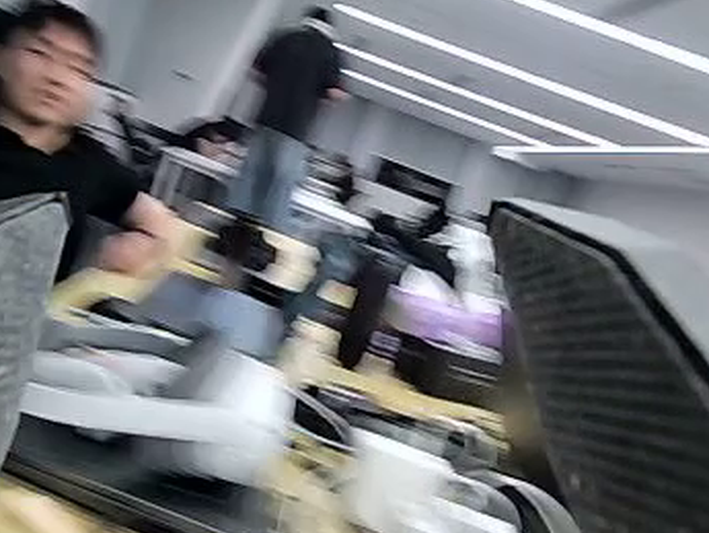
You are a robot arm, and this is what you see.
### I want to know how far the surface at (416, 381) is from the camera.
around 121.8 centimeters

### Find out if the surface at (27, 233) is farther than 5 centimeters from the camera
yes

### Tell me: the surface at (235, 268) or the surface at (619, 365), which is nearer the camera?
the surface at (619, 365)

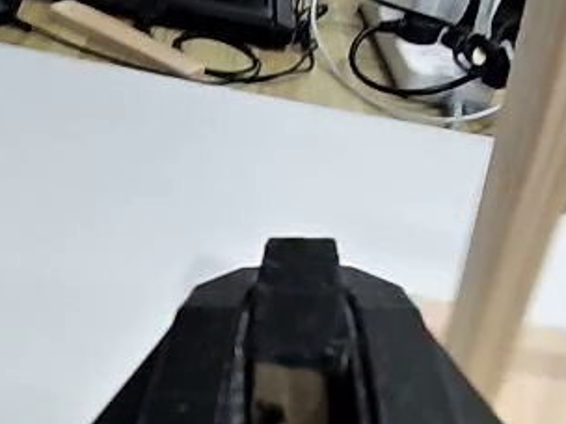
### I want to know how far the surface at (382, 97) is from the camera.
around 50.6 centimeters

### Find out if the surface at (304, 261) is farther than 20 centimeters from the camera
no

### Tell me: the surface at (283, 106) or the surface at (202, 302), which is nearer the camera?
the surface at (202, 302)

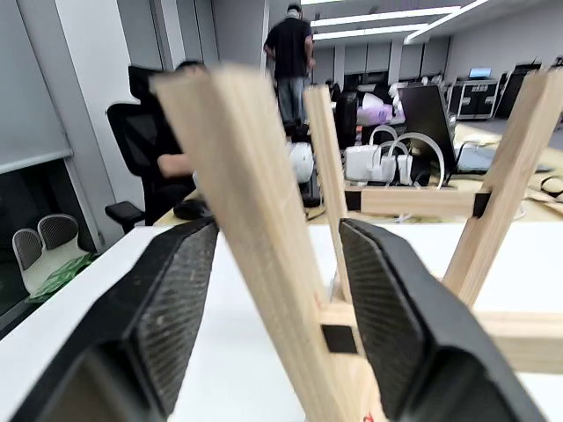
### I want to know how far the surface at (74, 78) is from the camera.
around 115.7 centimeters

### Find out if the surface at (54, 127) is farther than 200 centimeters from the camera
no

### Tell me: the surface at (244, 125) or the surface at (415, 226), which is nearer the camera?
the surface at (244, 125)

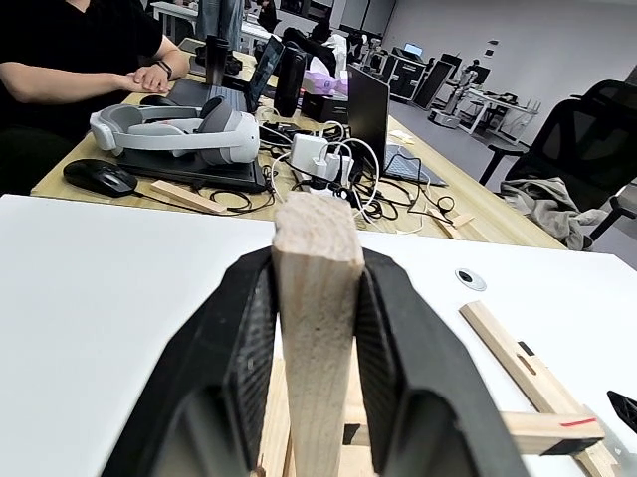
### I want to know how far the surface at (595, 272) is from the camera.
around 74.1 centimeters

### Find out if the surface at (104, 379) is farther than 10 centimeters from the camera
yes

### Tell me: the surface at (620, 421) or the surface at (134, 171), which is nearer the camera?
the surface at (620, 421)

